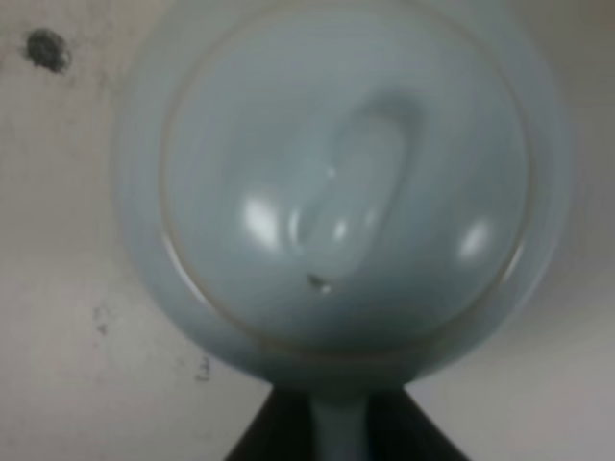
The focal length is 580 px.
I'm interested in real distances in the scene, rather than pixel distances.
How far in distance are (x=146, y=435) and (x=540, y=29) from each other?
146 mm

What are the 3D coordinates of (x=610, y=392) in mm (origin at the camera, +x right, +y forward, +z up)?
(82, 158, -43)

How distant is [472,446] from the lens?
0.160m

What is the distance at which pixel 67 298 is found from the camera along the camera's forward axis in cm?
15.3

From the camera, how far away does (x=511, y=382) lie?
0.158 m

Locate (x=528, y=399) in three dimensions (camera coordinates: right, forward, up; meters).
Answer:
(0.060, 0.158, -0.044)

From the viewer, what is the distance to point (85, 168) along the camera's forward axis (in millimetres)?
148

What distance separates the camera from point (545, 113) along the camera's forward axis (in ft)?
0.471

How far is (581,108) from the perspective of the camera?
0.146m

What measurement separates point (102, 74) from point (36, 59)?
1.7cm

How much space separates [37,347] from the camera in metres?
0.156

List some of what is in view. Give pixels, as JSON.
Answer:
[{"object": "pot", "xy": [336, 183]}]

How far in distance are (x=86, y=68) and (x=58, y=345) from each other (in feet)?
0.237

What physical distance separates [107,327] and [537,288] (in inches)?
4.48

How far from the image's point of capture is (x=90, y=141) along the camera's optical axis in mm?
147
